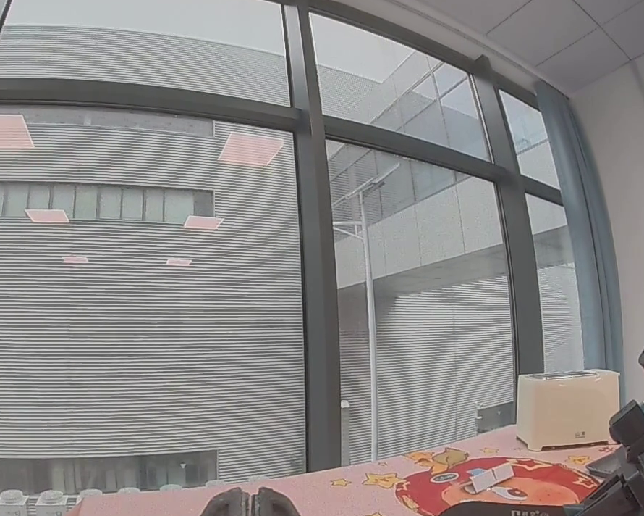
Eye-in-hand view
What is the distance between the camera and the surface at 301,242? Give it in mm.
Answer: 1627
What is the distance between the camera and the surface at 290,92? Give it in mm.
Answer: 1774
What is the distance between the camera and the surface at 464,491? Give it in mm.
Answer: 558
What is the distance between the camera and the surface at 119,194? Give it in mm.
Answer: 1299
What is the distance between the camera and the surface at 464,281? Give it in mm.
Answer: 2044
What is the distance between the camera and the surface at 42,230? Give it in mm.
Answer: 1131
